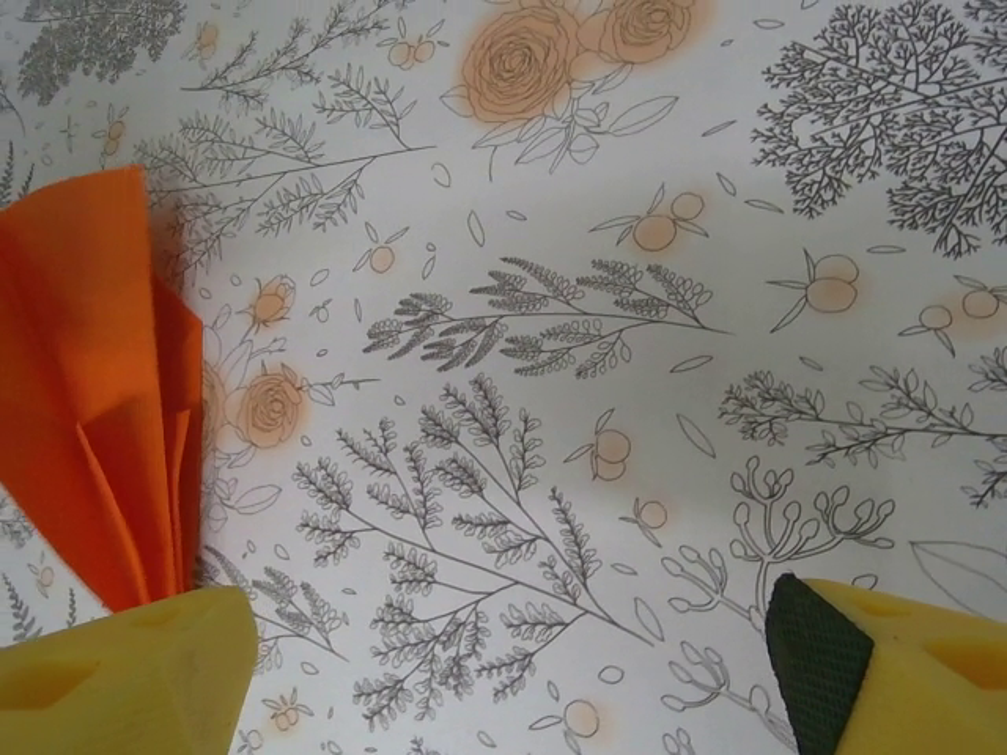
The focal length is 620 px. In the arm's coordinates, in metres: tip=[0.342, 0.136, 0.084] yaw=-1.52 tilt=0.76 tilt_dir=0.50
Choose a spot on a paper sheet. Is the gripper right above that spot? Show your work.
Paper sheet: at (600, 305)
Where the gripper would land: (622, 572)
Offset right in the picture ≈ -0.001 m
Offset up in the picture ≈ 0.072 m
Picture right, in the arm's axes = (cos(yaw), sin(yaw)) = (cos(-1.52), sin(-1.52)) = (0.051, -0.999)
Picture up, in the arm's axes = (-sin(yaw), cos(yaw)) = (0.999, 0.051)
Move = offset right × picture right + offset up × picture up = -0.001 × (0.051, -0.999) + 0.072 × (0.999, 0.051) = (0.072, 0.005) m
New position = tip + move = (0.342, 0.136) + (0.072, 0.005) = (0.414, 0.141) m
Length of the move = √(0.072² + 0.005²) = 0.072 m
Lined up (within 0.02 m)? 0.072 ≥ 0.02, so no
